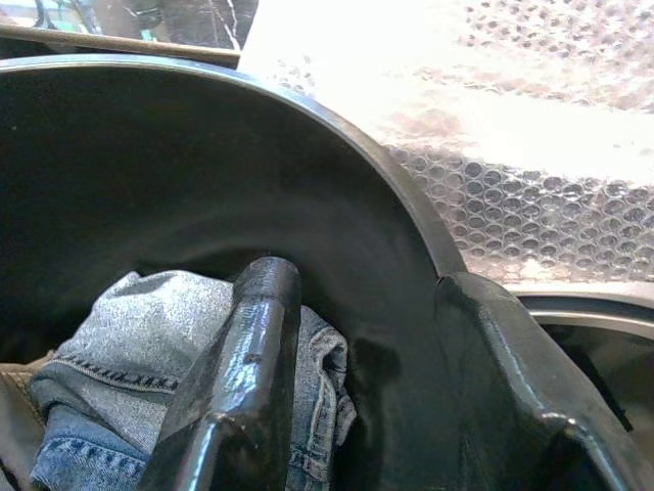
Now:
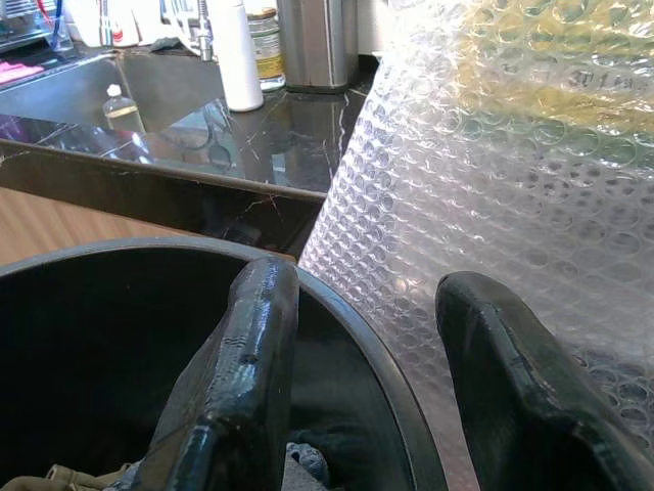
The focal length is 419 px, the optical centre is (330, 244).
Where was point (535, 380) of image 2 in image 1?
on the gripper
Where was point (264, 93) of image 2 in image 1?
out of view
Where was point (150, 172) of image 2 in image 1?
out of view
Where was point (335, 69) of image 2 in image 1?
out of view
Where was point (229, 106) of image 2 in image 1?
out of view
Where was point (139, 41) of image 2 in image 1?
out of view
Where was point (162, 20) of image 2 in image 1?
out of view
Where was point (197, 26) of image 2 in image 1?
out of view
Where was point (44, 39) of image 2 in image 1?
out of view
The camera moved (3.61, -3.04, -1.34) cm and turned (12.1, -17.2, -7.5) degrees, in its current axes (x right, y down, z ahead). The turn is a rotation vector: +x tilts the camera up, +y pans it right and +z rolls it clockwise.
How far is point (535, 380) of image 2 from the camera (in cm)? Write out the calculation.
Match in image 1: it moves with the camera, so can't triangulate
Depth by eye ≈ 6.1 cm
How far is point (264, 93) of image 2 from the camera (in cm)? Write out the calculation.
Match in image 1: out of view, so can't triangulate
Depth by eye ≈ 69.9 cm
